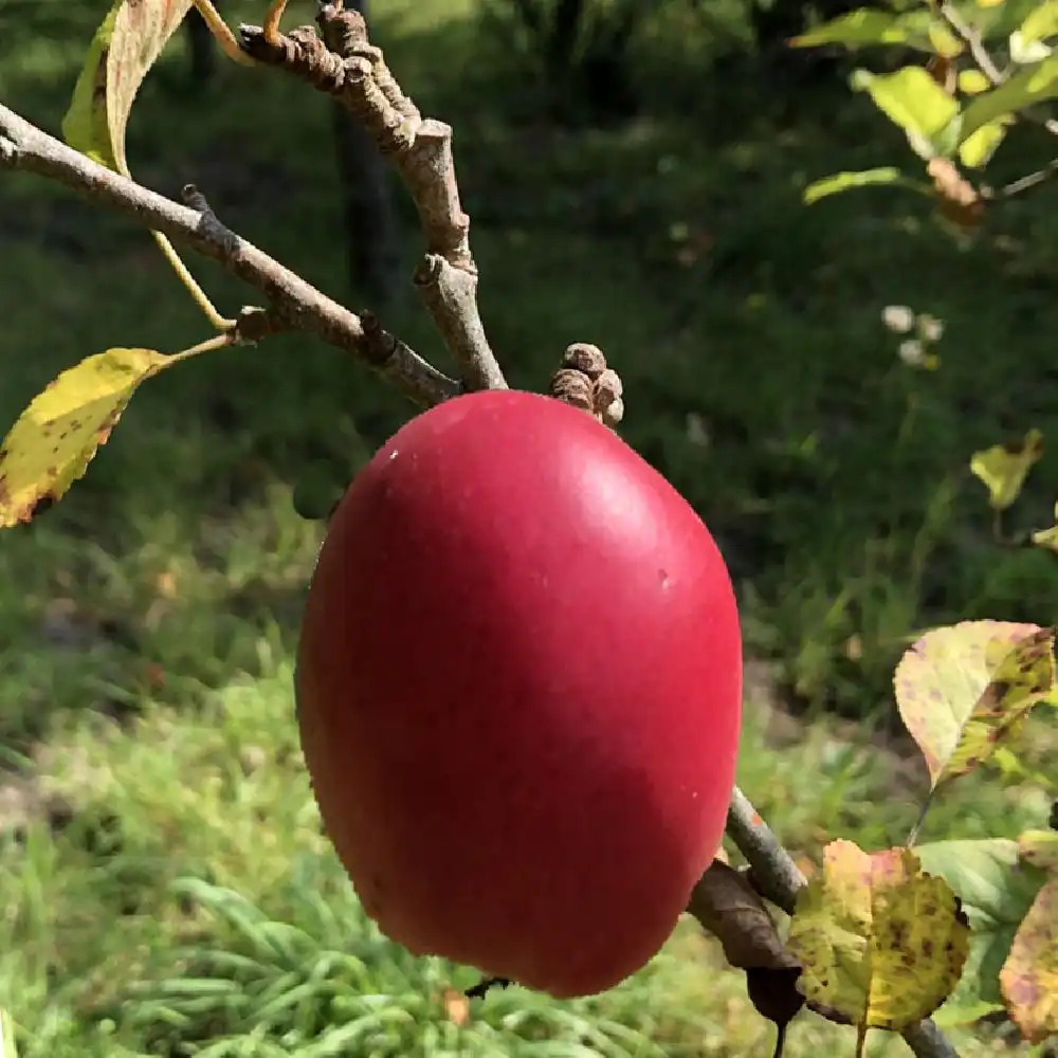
- How far does the red apple at (520, 691) lie from the point of view of this shot?
- 0.253 m
- I'd like to know the width of the leaf at (876, 938).
- 0.025 m
- i need the depth for the leaf stem at (192, 284)
- 0.321 m
